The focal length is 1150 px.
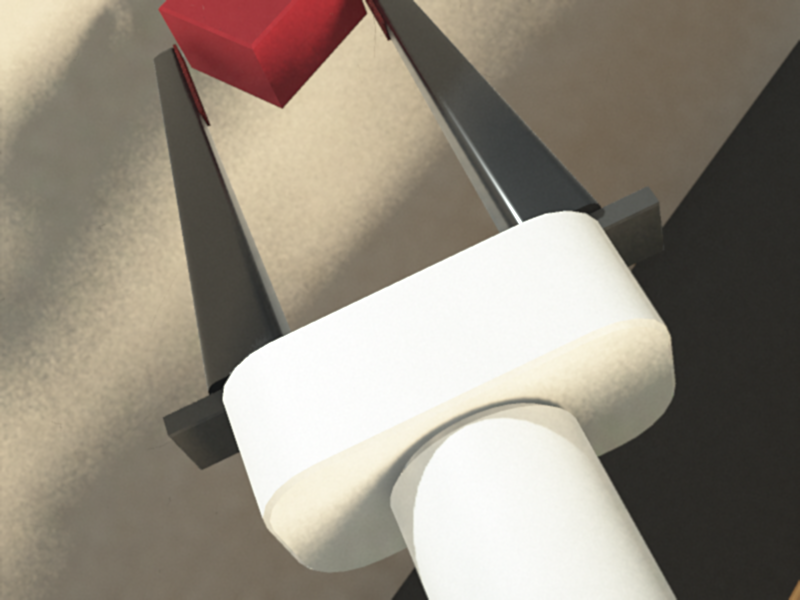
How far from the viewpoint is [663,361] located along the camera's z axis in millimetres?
241

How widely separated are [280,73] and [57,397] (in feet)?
0.67

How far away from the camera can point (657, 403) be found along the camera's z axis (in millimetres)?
255

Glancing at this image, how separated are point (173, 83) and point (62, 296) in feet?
0.46

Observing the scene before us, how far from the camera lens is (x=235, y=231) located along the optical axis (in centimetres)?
28.2

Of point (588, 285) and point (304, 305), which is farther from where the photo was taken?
point (304, 305)

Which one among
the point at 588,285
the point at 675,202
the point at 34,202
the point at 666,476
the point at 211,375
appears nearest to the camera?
the point at 588,285

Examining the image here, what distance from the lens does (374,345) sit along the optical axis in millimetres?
234

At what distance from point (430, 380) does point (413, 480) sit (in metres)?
0.02

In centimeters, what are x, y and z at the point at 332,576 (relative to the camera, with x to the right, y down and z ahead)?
(-5.8, 23.8, 99.2)

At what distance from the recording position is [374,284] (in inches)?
27.86

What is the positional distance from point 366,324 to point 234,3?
0.13m

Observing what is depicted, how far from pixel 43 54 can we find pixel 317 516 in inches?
7.57

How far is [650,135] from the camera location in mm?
1160

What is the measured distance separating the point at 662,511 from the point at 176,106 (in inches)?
43.20

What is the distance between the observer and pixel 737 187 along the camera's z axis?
60.86 inches

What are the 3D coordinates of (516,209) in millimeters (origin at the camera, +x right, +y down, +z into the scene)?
(26, -20, 261)

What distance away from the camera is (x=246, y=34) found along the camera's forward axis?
0.31m

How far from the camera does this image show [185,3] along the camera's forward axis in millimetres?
327

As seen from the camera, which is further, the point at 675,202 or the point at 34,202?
the point at 675,202

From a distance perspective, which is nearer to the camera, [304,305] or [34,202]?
[34,202]

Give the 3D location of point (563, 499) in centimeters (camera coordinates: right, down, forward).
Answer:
(3.0, 3.7, 21.4)

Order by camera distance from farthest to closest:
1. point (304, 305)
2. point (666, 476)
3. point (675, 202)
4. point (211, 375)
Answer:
point (675, 202) > point (666, 476) > point (304, 305) > point (211, 375)
